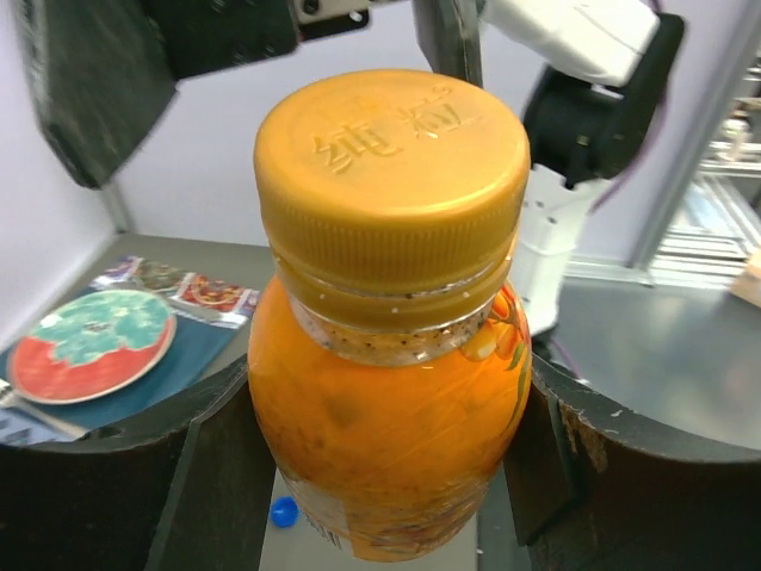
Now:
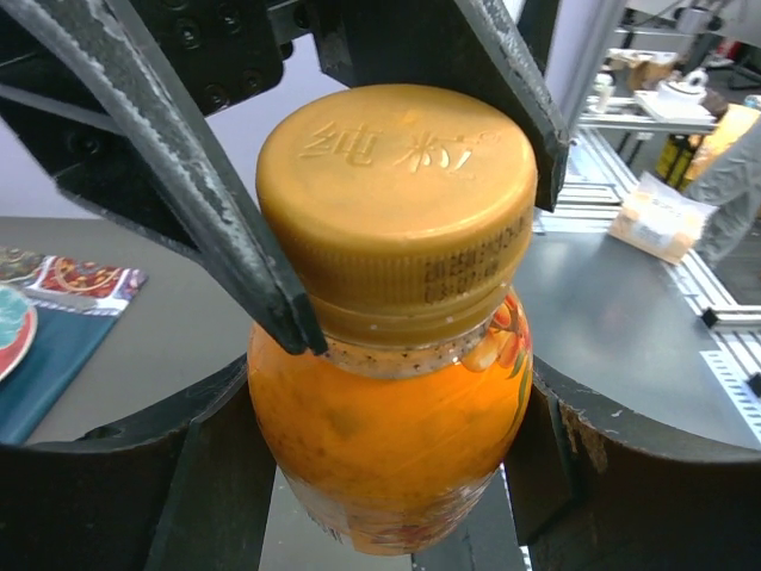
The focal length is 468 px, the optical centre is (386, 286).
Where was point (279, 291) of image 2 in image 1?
moved
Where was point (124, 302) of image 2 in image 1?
[243, 317]
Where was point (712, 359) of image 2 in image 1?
out of view
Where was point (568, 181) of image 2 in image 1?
[685, 231]
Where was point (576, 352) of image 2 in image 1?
[680, 415]
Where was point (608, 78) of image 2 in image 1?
[743, 124]
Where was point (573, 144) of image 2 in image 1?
[694, 193]
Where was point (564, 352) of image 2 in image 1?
[666, 414]
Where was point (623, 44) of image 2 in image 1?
[756, 93]
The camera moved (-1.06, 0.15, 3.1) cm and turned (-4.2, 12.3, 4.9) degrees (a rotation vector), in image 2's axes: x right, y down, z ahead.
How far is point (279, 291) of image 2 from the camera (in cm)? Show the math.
Match in image 1: it moved, so can't triangulate
Estimated depth ≈ 5.8 cm
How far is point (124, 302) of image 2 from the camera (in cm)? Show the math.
Match in image 1: (243, 317)
Lens distortion: small
With the camera's turn undone = (243, 317) rotated by (4.2, -12.3, -4.9) degrees = (126, 302)
Shift in x = 126 - 124 = 2 px, too small to triangulate
Estimated depth ≈ 65.4 cm
